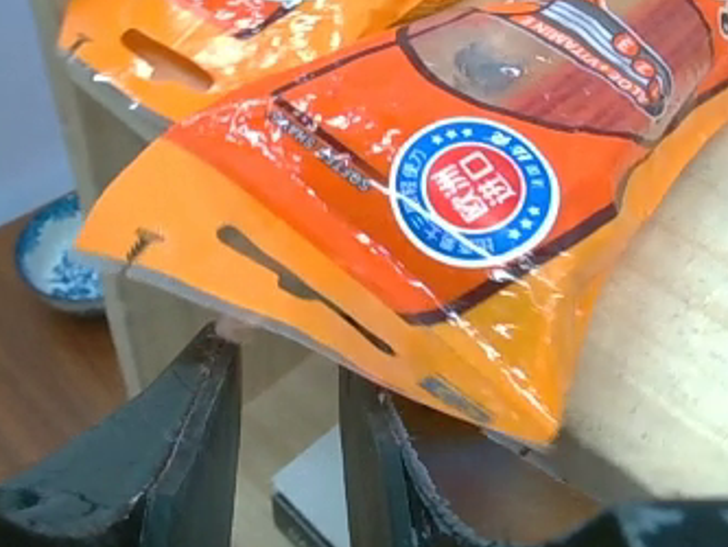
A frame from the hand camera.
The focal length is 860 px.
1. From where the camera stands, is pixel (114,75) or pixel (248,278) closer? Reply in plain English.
Pixel (114,75) and pixel (248,278) differ in depth, and the closer of them is pixel (248,278).
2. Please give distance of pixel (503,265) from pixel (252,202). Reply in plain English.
The segment joining pixel (503,265) and pixel (252,202) has a length of 36 mm.
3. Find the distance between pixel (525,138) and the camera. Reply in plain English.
The picture puts pixel (525,138) at a depth of 134 mm.
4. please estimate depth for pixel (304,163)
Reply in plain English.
Measured from the camera, pixel (304,163) is 126 mm away.
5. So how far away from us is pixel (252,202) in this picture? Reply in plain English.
Pixel (252,202) sits 122 mm from the camera.
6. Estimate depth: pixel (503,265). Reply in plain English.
The distance from the camera to pixel (503,265) is 121 mm.
